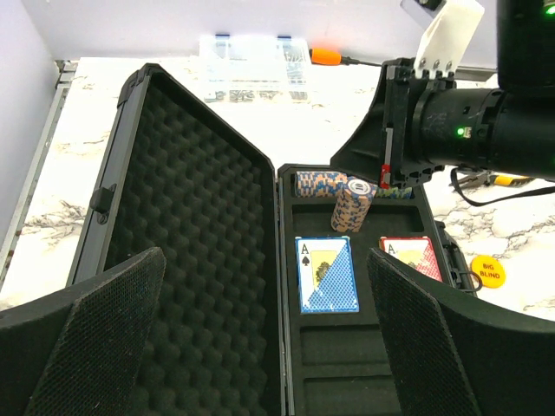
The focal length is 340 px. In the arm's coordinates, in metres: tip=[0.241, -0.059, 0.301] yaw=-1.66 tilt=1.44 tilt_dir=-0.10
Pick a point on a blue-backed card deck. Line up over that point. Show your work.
Blue-backed card deck: at (324, 259)
Where the gripper would land: (252, 350)
Offset right in the picture: about 0.081 m
Offset up in the picture: about 0.103 m
Picture right, in the arm's axes = (cos(yaw), sin(yaw)) = (cos(-1.66), sin(-1.66)) = (-0.089, -0.996)
Picture up, in the arm's axes = (-sin(yaw), cos(yaw)) = (0.996, -0.089)
Move = offset right * picture right + offset up * picture up = 0.081 * (-0.089, -0.996) + 0.103 * (0.996, -0.089) = (0.095, -0.090) m
Target = tip + move = (0.241, -0.059) + (0.095, -0.090) = (0.336, -0.149) m
Distance to move = sqrt(0.095^2 + (-0.090)^2) = 0.131 m
Lined up to begin with (within 0.02 m)? 0.131 >= 0.02, so no
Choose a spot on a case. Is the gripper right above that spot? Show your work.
Case: at (186, 188)
Where the gripper would land: (252, 350)
Offset right in the picture: about -0.075 m
Offset up in the picture: about 0.141 m
Picture right, in the arm's axes = (cos(yaw), sin(yaw)) = (cos(-1.66), sin(-1.66)) = (-0.089, -0.996)
Picture up, in the arm's axes = (-sin(yaw), cos(yaw)) = (0.996, -0.089)
Move = offset right * picture right + offset up * picture up = -0.075 * (-0.089, -0.996) + 0.141 * (0.996, -0.089) = (0.147, 0.062) m
Target = tip + move = (0.241, -0.059) + (0.147, 0.062) = (0.388, 0.003) m
Distance to move = sqrt(0.147^2 + 0.062^2) = 0.160 m
Lined up (within 0.02 m)? 0.160 >= 0.02, so no
